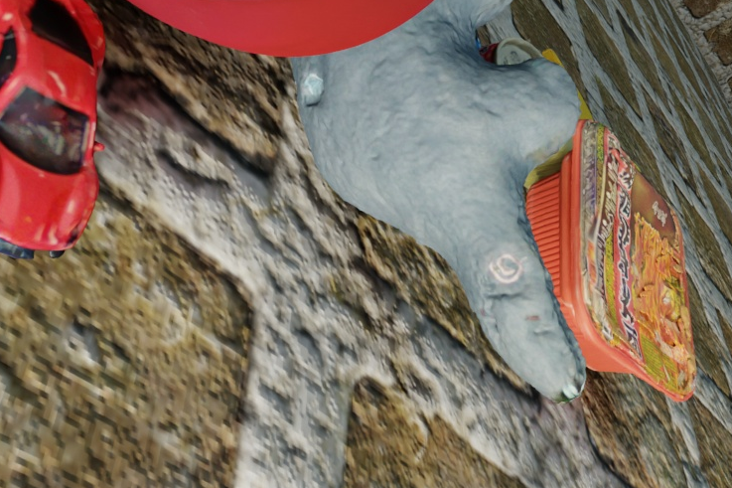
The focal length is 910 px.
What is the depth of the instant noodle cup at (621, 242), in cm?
66.1
